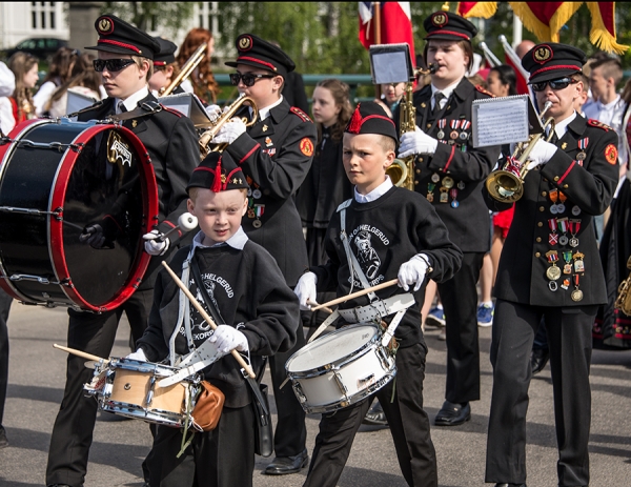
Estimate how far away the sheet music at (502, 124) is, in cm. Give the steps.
Opposite edges: (471, 122), (541, 122)
True span ≈ 31.2 cm
Span in the image = 541 − 471 = 70 px
Focal length ≈ 2190 px
Distance from the camera = focal length × true span / span in the image = 2190 × 31.2 / 70 = 976.1 cm
